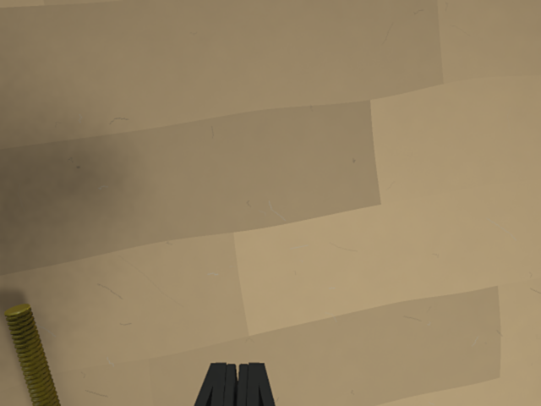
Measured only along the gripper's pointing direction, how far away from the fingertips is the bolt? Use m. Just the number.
0.042

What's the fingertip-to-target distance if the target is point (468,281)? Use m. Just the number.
0.159

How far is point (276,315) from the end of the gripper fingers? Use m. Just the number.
0.101

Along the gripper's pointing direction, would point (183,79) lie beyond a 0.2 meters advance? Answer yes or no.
No.

